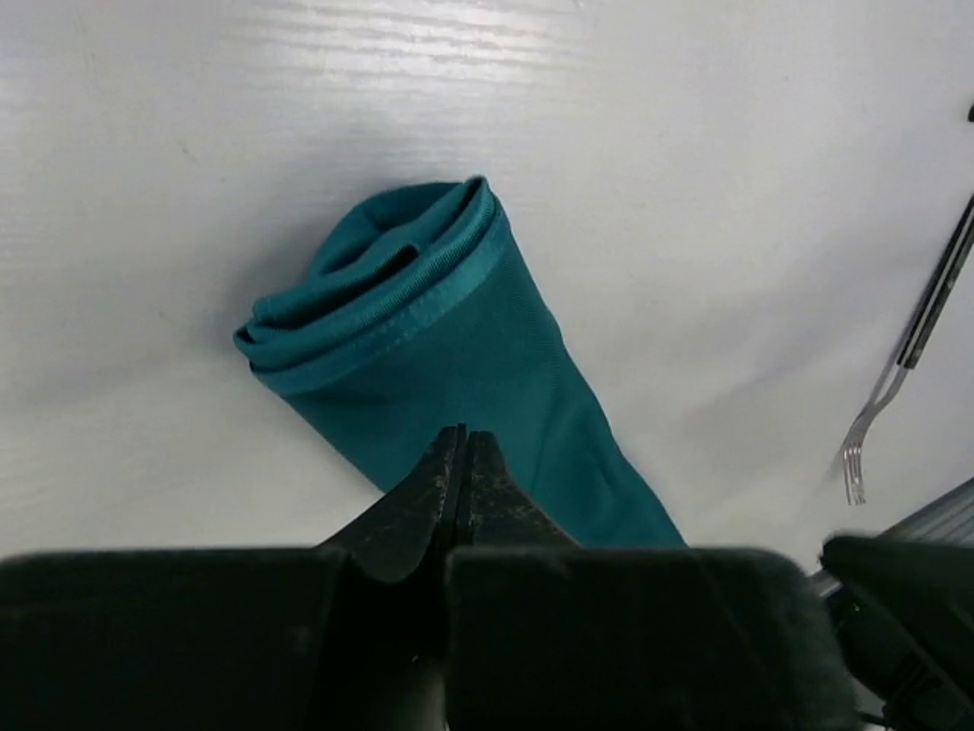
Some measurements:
sideways alignment to the gathered napkin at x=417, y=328	0.5 in left
remaining gripper advance to the fork	6.9 in
the gathered napkin z-depth	6.3 in
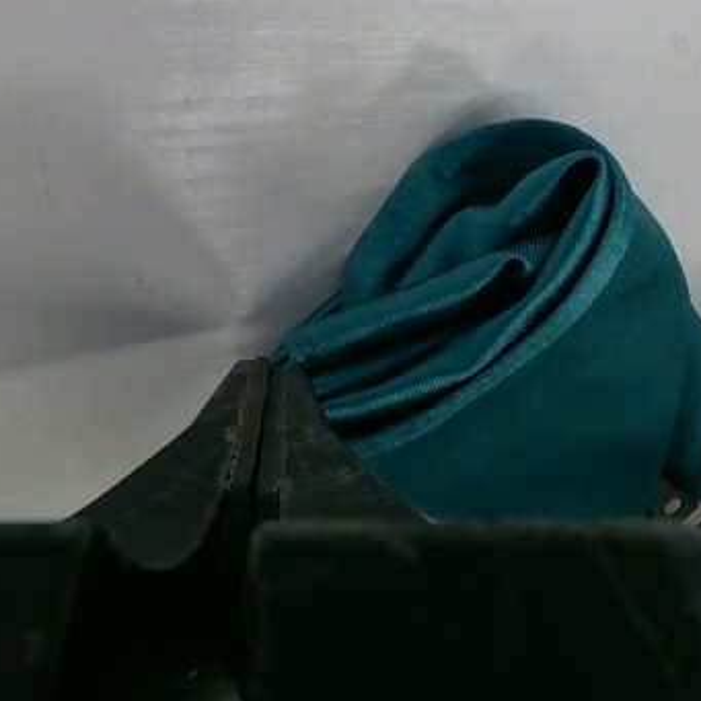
sideways alignment to the gathered napkin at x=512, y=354	1.9 in right
remaining gripper advance to the gathered napkin	0.3 in
